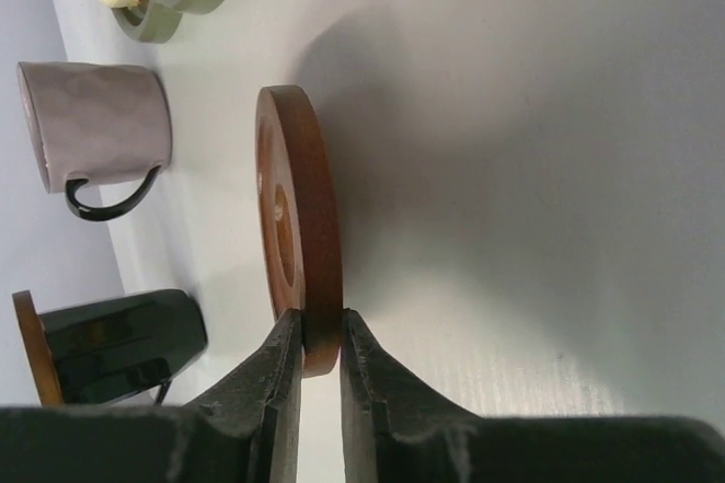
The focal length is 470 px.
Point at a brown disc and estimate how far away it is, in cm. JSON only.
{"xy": [294, 170], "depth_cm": 13.3}
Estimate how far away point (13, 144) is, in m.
0.665
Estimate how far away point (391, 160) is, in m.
0.162
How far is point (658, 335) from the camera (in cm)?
10.3
